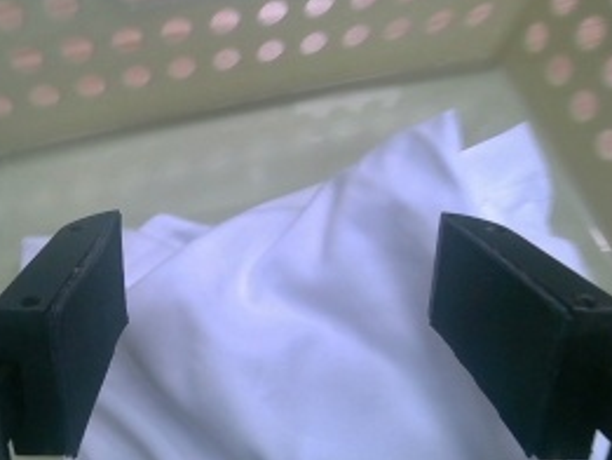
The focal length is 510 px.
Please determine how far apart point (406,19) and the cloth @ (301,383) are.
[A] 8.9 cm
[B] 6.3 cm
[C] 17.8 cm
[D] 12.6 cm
[D]
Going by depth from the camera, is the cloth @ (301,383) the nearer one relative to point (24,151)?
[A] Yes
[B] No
[A]
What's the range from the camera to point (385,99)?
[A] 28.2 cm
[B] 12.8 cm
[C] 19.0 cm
[C]
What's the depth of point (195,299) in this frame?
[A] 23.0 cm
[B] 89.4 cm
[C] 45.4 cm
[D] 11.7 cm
[D]
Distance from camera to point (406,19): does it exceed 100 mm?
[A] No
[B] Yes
[B]
